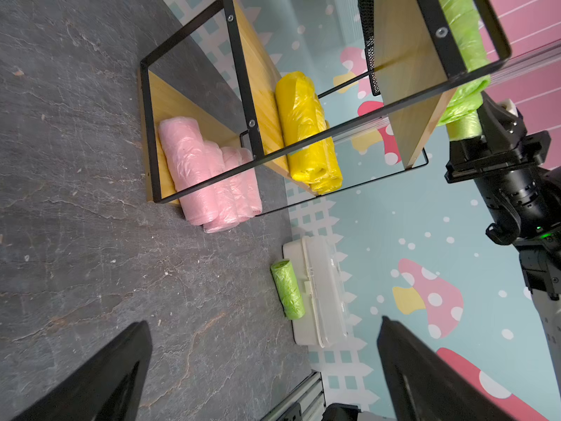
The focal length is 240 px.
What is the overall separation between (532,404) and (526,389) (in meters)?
0.025

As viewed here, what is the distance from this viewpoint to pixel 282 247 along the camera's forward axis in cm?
70.8

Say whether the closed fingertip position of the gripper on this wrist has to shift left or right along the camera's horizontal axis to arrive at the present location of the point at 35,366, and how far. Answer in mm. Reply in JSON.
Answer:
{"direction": "left", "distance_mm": 180}

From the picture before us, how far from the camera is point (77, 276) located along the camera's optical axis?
0.672 feet

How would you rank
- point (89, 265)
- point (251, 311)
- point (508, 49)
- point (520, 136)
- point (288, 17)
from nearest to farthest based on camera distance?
1. point (508, 49)
2. point (89, 265)
3. point (520, 136)
4. point (251, 311)
5. point (288, 17)

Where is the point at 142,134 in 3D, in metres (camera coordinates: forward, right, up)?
(0.313, -0.196, 0.100)

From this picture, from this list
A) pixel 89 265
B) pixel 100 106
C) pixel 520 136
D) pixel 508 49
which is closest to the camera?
pixel 508 49

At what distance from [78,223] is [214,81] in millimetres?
464

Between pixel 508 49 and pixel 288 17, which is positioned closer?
pixel 508 49

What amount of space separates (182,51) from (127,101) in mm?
230

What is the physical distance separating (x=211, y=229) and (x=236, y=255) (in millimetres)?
105

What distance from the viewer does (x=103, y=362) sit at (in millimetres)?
72

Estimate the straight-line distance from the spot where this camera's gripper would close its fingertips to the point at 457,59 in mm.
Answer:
222

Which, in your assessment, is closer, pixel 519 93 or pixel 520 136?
pixel 520 136

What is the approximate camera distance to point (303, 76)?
309mm

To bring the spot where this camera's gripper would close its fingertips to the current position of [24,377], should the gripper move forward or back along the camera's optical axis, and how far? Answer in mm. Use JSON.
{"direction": "forward", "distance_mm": 64}

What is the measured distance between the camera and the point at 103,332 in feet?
0.705

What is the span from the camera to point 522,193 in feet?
1.060

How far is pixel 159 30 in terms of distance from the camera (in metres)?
0.406

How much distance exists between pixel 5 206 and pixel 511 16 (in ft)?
3.488

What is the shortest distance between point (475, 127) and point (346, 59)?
476 millimetres

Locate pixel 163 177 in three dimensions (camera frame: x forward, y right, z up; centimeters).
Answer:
(31.6, -16.4, 4.3)

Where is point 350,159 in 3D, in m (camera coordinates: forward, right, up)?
(0.902, 0.256, 0.179)

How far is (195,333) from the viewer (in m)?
0.321

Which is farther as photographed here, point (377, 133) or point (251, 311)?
point (377, 133)

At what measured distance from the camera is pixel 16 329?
0.528 ft

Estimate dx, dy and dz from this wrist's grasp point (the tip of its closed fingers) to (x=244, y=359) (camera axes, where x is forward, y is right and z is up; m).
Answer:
(0.313, -0.055, -0.193)
